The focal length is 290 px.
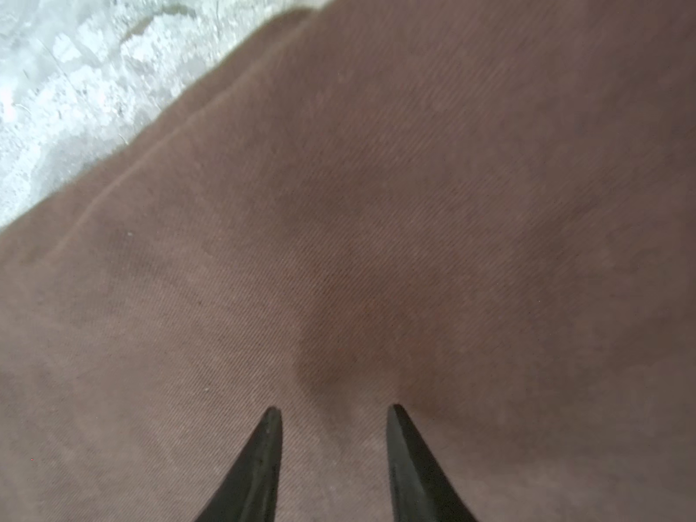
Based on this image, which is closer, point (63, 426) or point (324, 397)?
point (324, 397)

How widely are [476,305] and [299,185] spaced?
0.072m

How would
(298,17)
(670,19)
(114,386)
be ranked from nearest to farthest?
(670,19) → (298,17) → (114,386)

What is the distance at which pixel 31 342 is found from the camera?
0.444ft

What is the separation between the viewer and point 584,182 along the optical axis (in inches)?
3.58

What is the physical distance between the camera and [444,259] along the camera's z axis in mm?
99

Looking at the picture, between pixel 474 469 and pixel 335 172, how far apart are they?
107 millimetres

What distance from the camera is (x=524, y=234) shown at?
95mm

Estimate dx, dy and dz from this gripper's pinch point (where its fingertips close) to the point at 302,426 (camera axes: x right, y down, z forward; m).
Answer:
(-0.011, 0.008, 0.014)

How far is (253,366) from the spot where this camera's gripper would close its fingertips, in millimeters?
37

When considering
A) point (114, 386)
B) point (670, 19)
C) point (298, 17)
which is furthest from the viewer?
point (114, 386)

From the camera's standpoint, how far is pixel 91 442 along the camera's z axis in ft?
0.427

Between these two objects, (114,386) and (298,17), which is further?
(114,386)

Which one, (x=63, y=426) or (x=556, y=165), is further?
(x=63, y=426)

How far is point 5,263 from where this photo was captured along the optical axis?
136 millimetres

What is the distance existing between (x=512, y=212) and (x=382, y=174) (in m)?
0.042

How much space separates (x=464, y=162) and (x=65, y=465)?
0.215 m

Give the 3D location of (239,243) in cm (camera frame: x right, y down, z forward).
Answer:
(-4.2, -0.6, 11.1)

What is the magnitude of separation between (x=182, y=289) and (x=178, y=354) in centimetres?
2.6

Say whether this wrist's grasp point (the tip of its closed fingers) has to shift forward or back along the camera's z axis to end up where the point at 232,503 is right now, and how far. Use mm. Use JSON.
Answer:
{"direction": "back", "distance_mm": 36}

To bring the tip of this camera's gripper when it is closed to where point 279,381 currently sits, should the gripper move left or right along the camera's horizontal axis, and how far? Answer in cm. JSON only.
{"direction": "left", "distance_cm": 2.0}

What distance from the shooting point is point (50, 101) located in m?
0.132

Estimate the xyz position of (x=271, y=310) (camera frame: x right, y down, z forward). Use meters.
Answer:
(-0.029, 0.017, 0.109)

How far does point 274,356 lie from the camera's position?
0.110m

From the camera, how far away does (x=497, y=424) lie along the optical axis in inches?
4.03

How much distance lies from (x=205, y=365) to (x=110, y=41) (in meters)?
0.140

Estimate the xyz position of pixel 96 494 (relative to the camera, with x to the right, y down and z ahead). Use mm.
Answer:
(-118, 102, 131)
